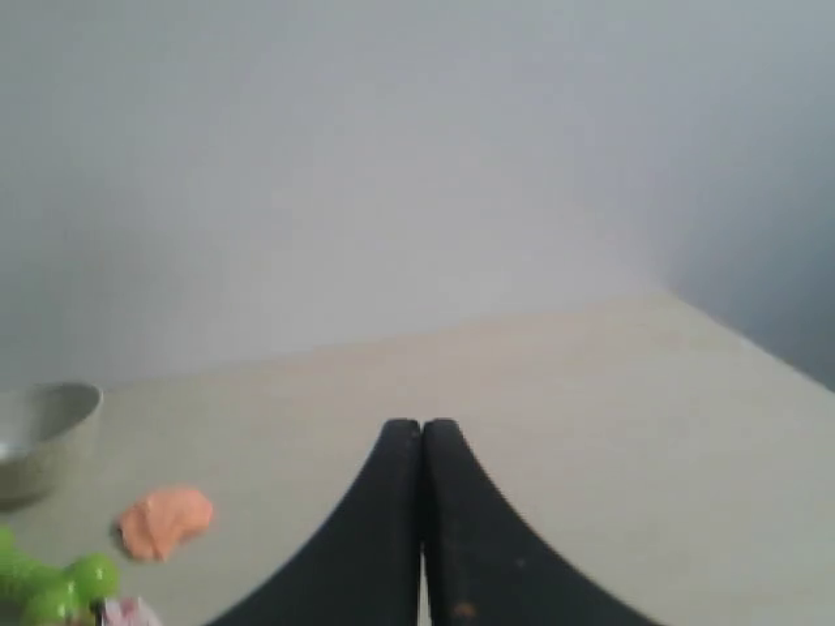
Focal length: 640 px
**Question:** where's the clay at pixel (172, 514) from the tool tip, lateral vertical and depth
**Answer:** Left: 6.9 inches, down: 9.7 inches and forward: 11.2 inches

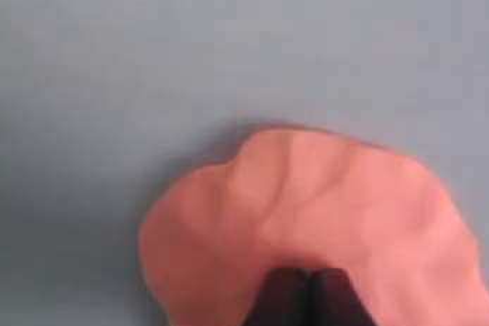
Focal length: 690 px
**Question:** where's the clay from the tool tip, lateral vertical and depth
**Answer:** Left: 0.0 inches, up: 0.7 inches and forward: 0.5 inches

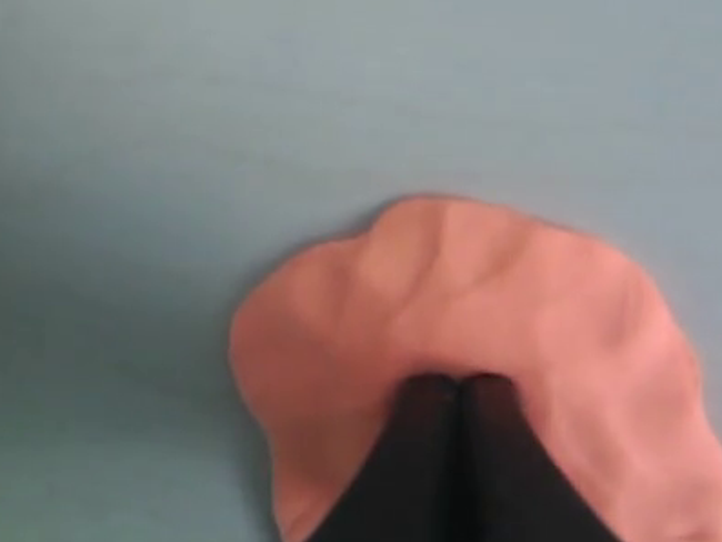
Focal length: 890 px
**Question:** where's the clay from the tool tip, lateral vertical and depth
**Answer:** Left: 0.0 inches, up: 1.0 inches and back: 0.0 inches

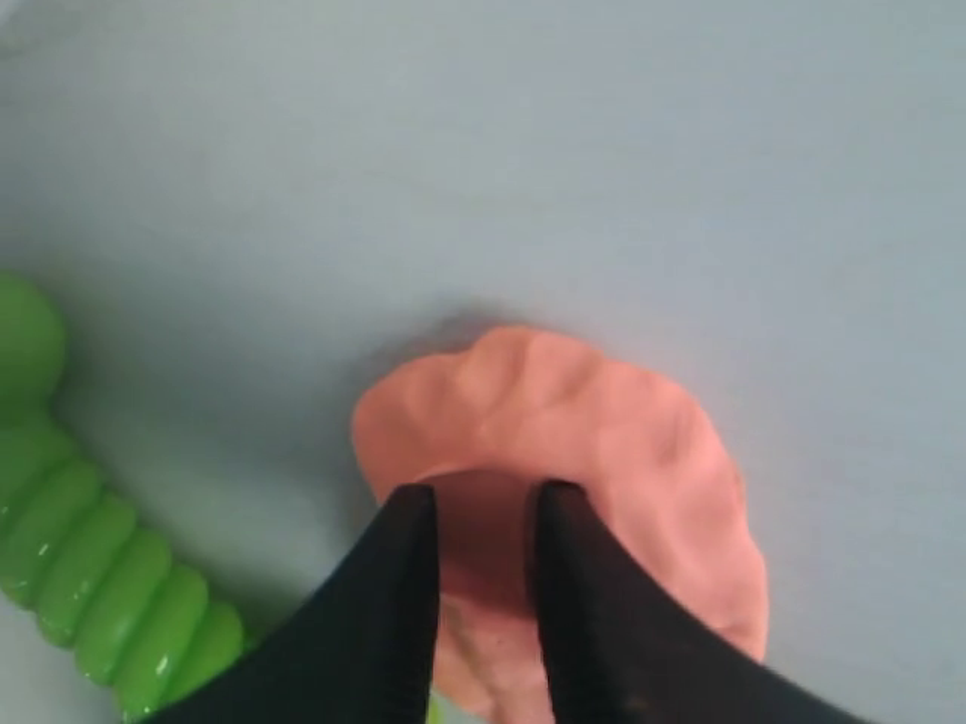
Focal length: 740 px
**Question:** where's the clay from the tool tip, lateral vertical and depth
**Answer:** Right: 0.2 inches, up: 0.9 inches and forward: 0.1 inches

